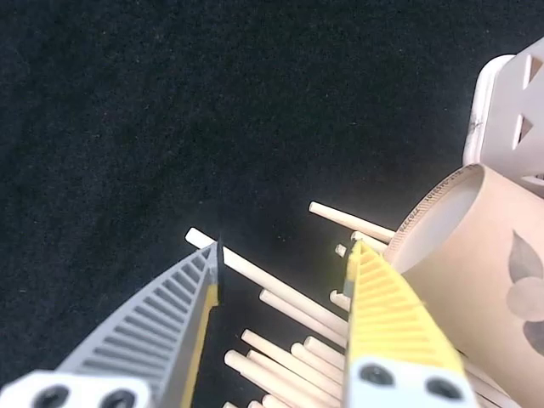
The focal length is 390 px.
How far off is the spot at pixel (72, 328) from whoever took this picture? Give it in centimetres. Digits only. 15.3
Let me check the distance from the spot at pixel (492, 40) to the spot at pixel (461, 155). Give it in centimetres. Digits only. 6.2
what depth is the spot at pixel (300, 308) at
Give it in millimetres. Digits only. 164
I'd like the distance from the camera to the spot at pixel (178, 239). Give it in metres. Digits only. 0.162
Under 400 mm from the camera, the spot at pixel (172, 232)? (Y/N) Y
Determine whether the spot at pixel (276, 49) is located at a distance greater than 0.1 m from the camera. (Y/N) Y
